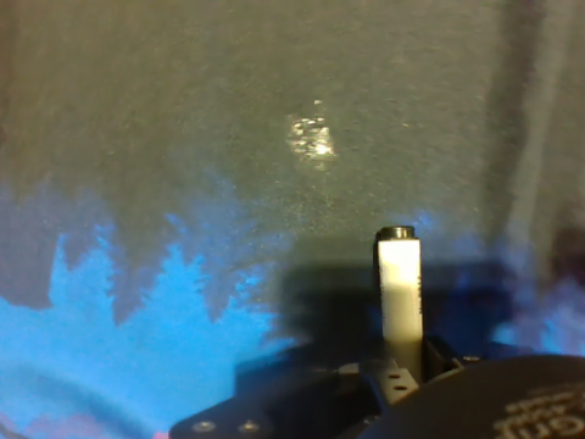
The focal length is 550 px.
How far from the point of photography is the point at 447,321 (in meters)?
0.230

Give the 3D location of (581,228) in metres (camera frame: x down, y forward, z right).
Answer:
(0.004, 0.224, 0.119)

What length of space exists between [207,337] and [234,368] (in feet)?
0.058

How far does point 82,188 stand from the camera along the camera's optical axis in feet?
0.769

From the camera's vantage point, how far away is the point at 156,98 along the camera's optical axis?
0.758ft

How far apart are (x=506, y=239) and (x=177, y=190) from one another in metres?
0.139

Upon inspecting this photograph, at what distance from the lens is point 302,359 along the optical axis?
234mm

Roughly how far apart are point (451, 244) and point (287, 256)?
6.9 cm

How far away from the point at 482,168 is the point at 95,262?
0.544 ft

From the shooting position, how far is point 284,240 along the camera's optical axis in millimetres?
232

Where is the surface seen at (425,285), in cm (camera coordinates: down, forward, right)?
(2.8, 22.9, 5.6)

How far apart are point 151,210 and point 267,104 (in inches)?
2.59

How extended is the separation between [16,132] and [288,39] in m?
0.119

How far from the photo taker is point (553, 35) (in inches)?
8.61

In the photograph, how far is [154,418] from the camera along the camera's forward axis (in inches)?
9.37

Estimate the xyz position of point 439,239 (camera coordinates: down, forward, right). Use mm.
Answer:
(8, 228, 61)

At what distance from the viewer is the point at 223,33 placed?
0.747ft

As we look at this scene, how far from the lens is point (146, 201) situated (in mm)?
234
